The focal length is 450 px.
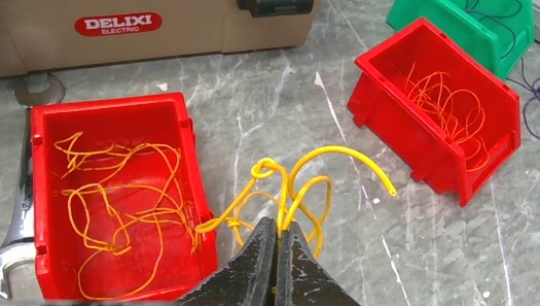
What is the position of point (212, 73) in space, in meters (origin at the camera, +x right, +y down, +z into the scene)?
(-0.064, -0.089, 0.513)

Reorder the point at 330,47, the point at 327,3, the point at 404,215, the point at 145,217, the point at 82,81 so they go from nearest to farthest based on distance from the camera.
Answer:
the point at 145,217
the point at 404,215
the point at 82,81
the point at 330,47
the point at 327,3

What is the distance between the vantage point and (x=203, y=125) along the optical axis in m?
0.475

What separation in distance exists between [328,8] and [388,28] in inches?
3.33

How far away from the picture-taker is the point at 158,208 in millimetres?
410

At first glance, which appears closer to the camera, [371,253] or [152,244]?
[152,244]

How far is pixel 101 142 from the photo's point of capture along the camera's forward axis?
0.409 m

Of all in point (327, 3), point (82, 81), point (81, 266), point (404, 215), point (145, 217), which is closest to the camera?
point (81, 266)

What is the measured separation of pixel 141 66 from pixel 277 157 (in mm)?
182

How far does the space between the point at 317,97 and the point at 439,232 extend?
0.203 m

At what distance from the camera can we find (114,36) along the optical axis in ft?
1.490

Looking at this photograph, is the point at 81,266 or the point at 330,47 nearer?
the point at 81,266

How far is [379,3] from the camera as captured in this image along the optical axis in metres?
0.620

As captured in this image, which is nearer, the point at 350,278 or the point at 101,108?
the point at 101,108

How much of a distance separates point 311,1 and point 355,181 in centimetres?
18.9

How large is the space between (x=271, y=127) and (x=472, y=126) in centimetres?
23.3

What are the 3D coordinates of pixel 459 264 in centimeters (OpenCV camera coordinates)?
(19.2, 11.3, 43.2)

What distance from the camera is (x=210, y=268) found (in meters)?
0.341

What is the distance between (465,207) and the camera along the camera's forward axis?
1.535 ft

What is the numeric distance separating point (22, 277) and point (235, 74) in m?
0.291

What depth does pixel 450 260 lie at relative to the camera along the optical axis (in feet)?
1.421

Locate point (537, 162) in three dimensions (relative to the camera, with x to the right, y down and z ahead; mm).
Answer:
(325, 11, 516)

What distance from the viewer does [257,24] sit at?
0.489 metres
